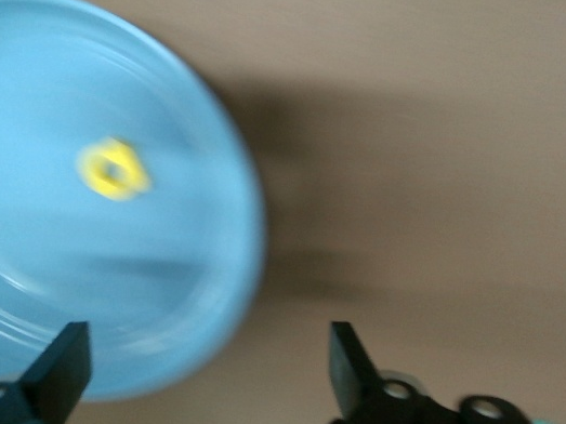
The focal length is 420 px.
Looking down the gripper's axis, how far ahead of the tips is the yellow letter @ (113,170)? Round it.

About 3 cm along the axis.

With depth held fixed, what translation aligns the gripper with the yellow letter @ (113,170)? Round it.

Go 5 cm left and 6 cm up.

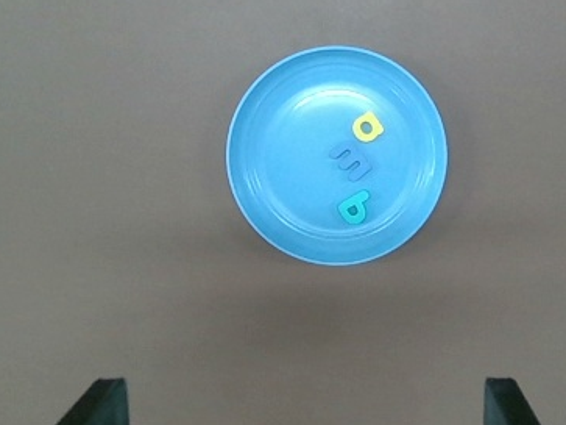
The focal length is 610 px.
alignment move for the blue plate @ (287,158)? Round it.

Roughly 4 cm left and 3 cm up.

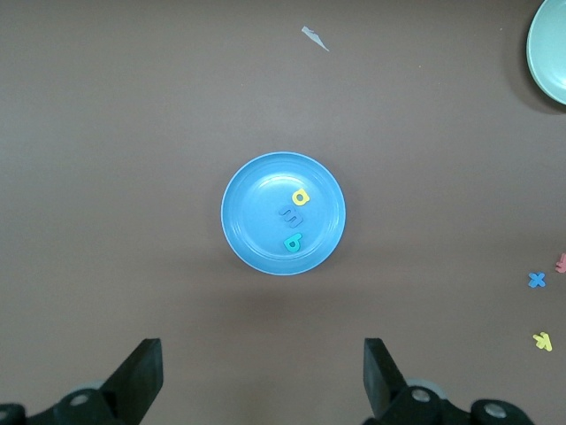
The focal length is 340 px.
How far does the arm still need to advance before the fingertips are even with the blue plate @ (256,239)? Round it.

40 cm in the pointing direction.

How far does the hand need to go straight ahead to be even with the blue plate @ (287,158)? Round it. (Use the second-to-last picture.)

40 cm along the approach axis.

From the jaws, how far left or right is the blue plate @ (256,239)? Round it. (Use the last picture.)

Something like 4 cm left.

